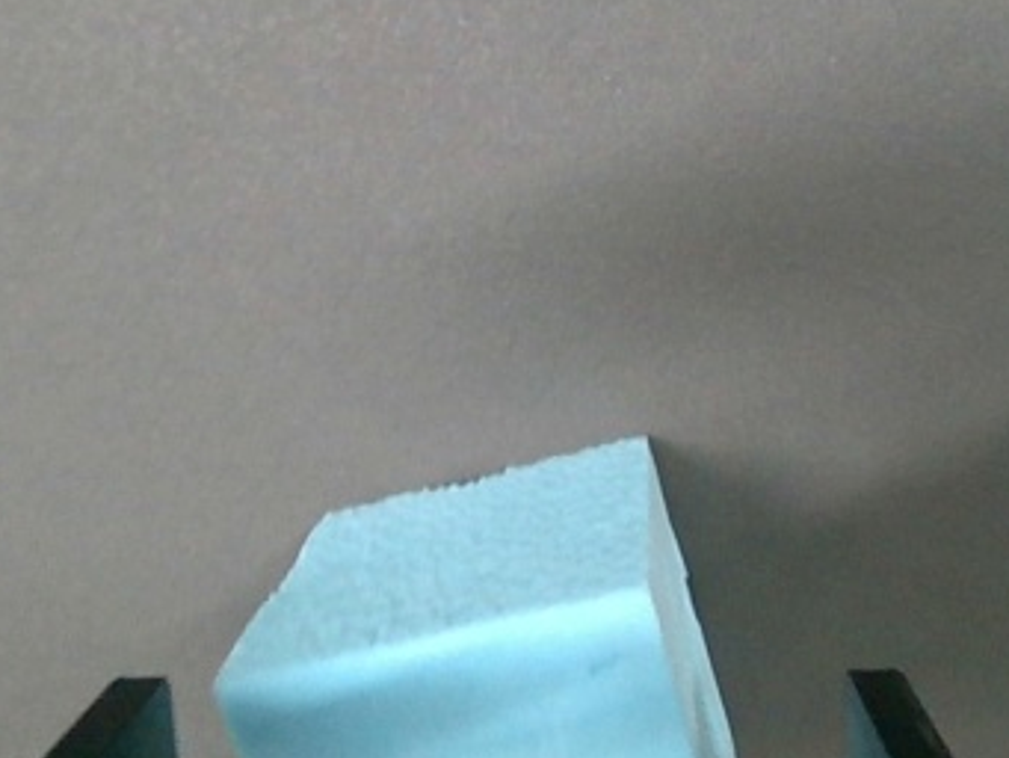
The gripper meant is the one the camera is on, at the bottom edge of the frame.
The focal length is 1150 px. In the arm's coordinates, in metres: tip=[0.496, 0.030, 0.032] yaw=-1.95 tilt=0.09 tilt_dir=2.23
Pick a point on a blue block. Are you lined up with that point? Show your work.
Blue block: pixel (474, 715)
Going straight down, the gripper lands at: (514, 748)
Error right in the image ≈ -0.001 m
Error up in the image ≈ 0.021 m
Image right, in the arm's axes = (cos(yaw), sin(yaw)) = (cos(-1.95), sin(-1.95)) = (-0.370, -0.929)
Image up, in the arm's axes = (-sin(yaw), cos(yaw)) = (0.929, -0.370)
Move = error right × image right + error up × image up = -0.001 × (-0.370, -0.929) + 0.021 × (0.929, -0.370) = (0.020, -0.007) m
New position = tip + move = (0.496, 0.030) + (0.020, -0.007) = (0.516, 0.023) m
Distance to move = √(0.020² + (-0.007)²) = 0.021 m
Lined up (within 0.02 m)? 0.021 ≥ 0.02, so no
